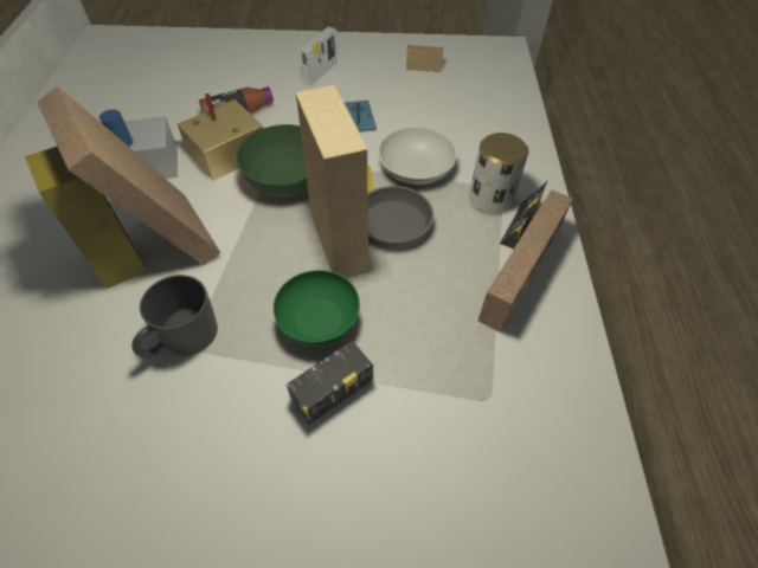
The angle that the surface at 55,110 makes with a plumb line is 68 degrees.
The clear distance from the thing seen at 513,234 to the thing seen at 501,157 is 1.2 centimeters.
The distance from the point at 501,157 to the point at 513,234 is 11.5 centimeters.
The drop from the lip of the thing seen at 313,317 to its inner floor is 3.5 centimeters.
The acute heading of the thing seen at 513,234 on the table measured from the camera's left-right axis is 61 degrees.
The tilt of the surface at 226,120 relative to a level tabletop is 0 degrees.
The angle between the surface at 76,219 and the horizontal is 90 degrees.
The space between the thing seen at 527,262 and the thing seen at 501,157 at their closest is 5.0 centimeters.
